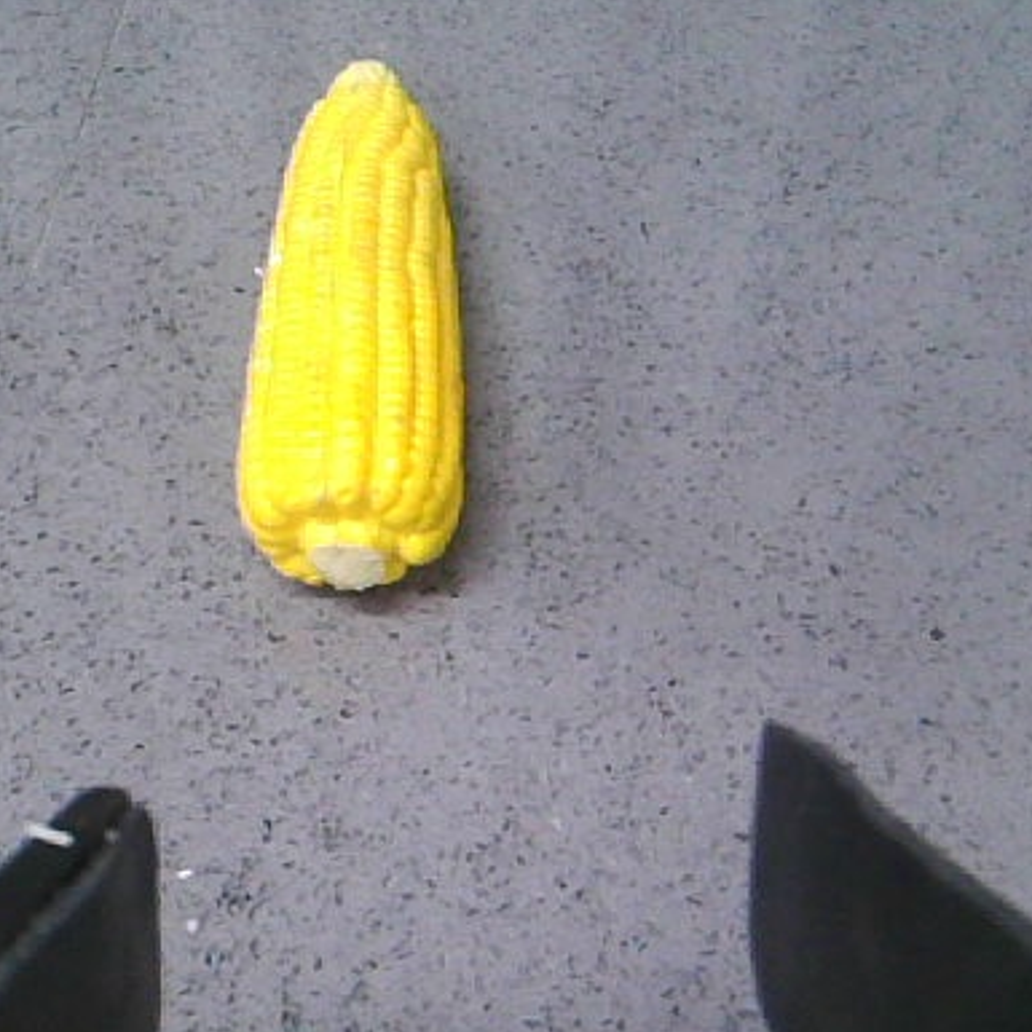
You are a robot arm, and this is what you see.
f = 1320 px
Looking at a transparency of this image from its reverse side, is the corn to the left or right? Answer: right
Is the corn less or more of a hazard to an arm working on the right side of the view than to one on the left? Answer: less
